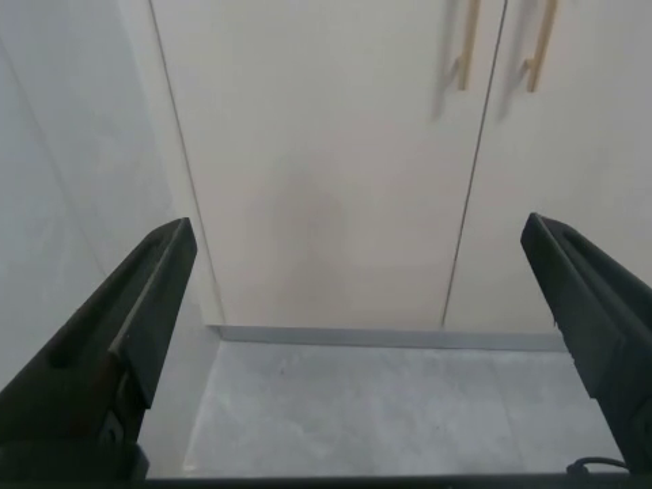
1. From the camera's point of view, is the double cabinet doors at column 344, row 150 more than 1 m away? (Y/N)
N
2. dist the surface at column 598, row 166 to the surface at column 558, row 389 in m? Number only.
0.452
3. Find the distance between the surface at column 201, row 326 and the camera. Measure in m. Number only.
0.804
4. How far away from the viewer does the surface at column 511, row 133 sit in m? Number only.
0.581
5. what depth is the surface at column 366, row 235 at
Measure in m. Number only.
0.686
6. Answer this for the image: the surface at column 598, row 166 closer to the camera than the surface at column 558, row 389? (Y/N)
Y
